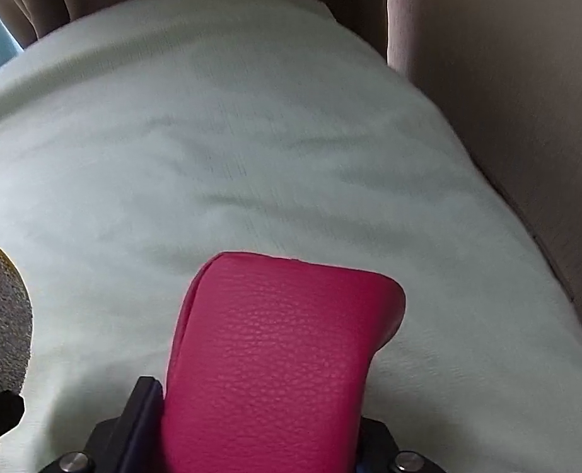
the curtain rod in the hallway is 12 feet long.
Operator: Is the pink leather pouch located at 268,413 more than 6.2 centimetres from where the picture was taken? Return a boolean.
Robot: true
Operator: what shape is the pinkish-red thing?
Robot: it's roughly rectangular with rounded corners, and it bulges out at the upper right.
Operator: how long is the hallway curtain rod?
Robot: the hallway curtain rod is 12 feet long.
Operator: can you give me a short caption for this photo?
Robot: a gripper's view over a pale fabric-covered surface, with a bright leathery item at the bottom.
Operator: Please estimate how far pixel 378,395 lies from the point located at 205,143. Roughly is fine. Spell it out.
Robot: eighteen centimetres
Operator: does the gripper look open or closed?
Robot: it looks partly open, with its dark fingers on either side of the pinkish-red item.
